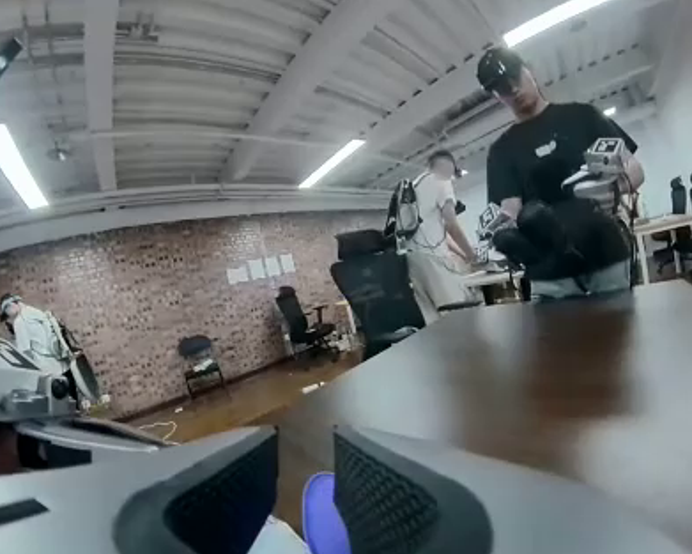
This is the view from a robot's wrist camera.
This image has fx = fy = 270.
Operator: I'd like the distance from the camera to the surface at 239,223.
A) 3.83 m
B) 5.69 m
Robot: A) 3.83 m
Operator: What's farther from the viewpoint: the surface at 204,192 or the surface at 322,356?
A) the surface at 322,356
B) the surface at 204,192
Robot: A) the surface at 322,356
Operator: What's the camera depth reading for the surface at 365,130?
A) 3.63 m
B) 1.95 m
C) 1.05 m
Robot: A) 3.63 m
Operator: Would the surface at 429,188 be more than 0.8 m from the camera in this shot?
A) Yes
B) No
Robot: A) Yes
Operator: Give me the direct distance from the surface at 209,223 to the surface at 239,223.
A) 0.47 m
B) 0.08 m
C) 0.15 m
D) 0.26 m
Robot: A) 0.47 m
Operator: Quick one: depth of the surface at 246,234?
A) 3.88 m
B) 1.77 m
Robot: A) 3.88 m
